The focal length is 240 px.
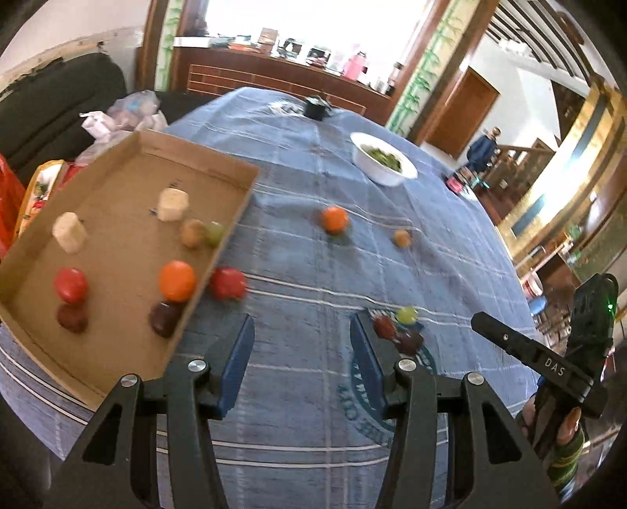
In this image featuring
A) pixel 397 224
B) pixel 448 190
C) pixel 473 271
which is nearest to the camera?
pixel 397 224

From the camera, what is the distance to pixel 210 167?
29.3cm

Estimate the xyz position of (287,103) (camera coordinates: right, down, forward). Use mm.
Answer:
(-39, -421, 570)

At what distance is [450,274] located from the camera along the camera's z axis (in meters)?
0.33

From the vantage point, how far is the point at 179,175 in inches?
11.03

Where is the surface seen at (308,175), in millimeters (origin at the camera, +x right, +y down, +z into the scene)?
(10, -130, 374)

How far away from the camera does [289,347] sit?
203 millimetres

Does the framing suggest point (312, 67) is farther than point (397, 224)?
Yes

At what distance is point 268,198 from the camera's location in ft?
1.03

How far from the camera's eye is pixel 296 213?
314mm

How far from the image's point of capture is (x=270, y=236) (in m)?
0.28

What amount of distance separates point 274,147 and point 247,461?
1.475ft

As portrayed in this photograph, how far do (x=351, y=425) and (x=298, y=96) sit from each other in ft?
4.26

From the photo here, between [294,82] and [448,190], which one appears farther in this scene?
[294,82]

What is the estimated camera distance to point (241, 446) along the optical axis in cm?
13.5

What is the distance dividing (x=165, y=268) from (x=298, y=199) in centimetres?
21.0

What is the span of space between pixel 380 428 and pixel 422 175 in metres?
0.63

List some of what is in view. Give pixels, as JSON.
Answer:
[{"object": "cardboard tray", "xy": [98, 352]}]
